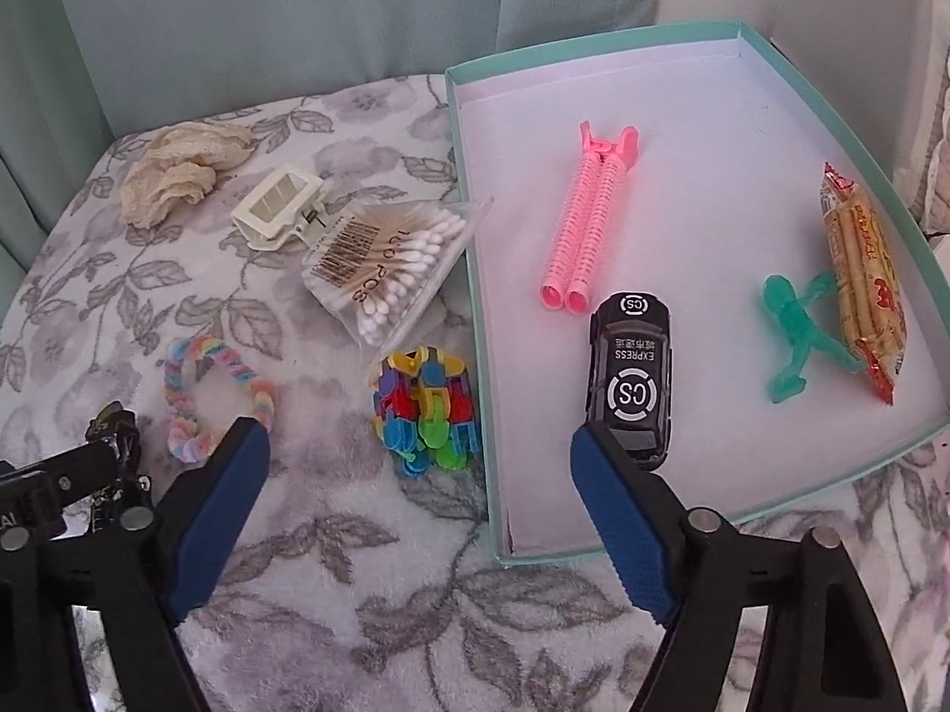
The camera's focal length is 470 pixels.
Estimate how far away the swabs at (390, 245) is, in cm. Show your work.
Actual size ≈ 6.8 cm
Edge pixels: (338, 319), (423, 199)
Apparent size = √((423 − 338)² + (319 − 199)²) = 147 px
Depth = focal length × actual size ÷ apparent size = 470 × 6.8 ÷ 147 = 21.7 cm
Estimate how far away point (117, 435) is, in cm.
18.1
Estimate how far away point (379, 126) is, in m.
0.333
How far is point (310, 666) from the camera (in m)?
0.134
